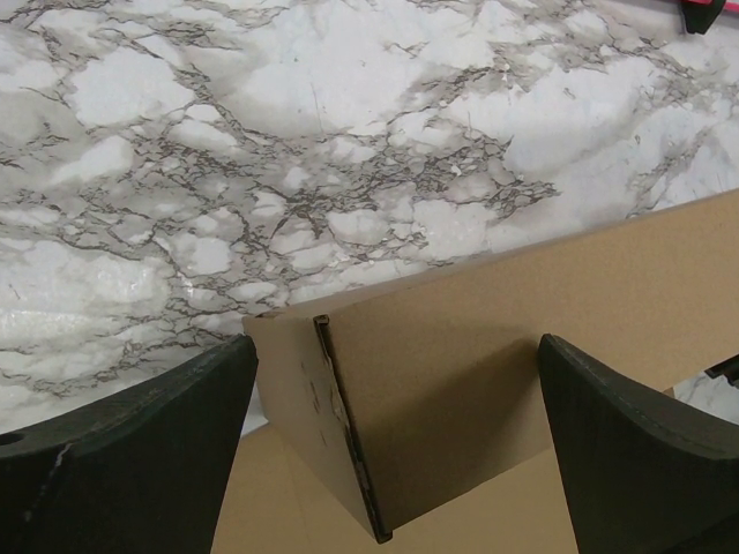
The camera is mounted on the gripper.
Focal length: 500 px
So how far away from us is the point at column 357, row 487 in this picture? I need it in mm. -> 125 mm, roughly.
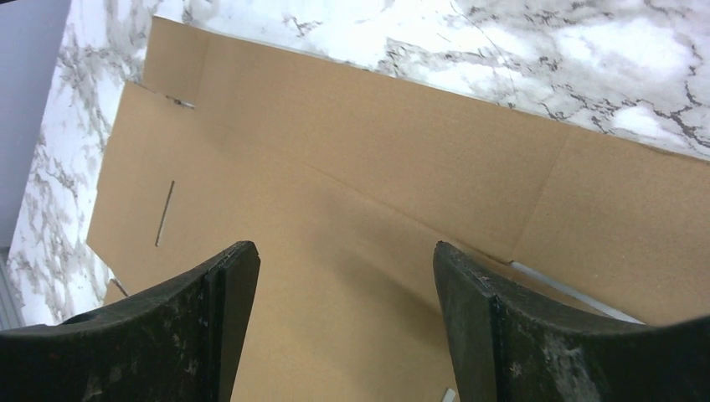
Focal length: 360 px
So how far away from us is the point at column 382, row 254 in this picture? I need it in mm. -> 183 mm, roughly.
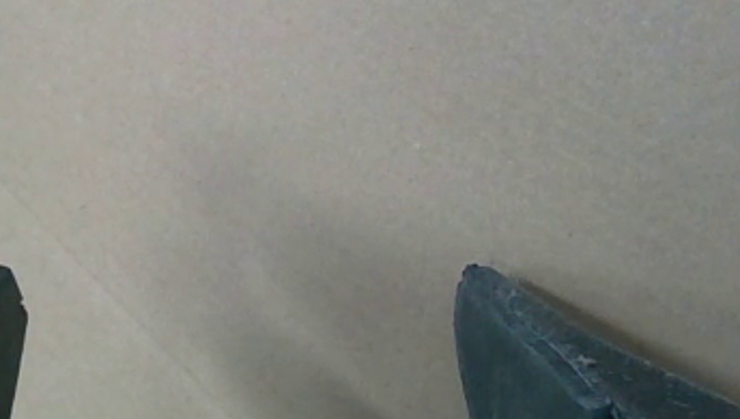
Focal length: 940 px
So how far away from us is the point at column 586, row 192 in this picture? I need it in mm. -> 150 mm, roughly.
